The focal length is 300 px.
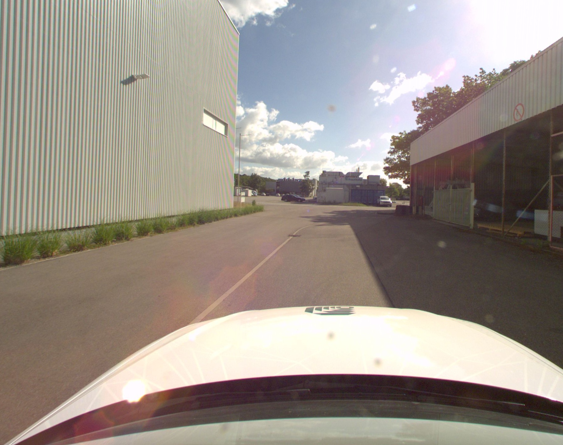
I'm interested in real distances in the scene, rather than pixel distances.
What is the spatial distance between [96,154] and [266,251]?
7.32 meters

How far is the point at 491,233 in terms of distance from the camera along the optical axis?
10.3 m

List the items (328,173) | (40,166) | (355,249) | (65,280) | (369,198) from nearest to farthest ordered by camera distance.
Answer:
(65,280)
(355,249)
(40,166)
(369,198)
(328,173)

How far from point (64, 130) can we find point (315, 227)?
32.5 ft

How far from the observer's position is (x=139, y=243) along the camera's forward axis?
9.31 metres

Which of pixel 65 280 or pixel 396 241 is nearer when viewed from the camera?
pixel 65 280

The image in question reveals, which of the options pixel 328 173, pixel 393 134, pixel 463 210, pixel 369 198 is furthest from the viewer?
pixel 328 173

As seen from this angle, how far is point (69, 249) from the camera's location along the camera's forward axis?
312 inches

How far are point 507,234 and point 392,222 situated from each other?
661 centimetres

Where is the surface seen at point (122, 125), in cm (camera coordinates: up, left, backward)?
(384, 611, -1259)

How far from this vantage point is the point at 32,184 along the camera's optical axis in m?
9.44

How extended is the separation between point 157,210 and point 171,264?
8.96m

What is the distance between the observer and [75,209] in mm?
10910

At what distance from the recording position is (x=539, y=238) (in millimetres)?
7736

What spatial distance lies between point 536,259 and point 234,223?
1247 cm

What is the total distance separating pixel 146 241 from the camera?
9.81 meters

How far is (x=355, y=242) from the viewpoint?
31.7 feet

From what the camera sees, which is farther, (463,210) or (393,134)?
(393,134)

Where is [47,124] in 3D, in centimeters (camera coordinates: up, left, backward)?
(287, 668, -962)

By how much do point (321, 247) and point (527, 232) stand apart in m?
7.95

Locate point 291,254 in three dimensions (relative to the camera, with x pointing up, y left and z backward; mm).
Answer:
(-832, -340, -8161)

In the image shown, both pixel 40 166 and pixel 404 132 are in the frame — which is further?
pixel 404 132

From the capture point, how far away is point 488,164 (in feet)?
69.1
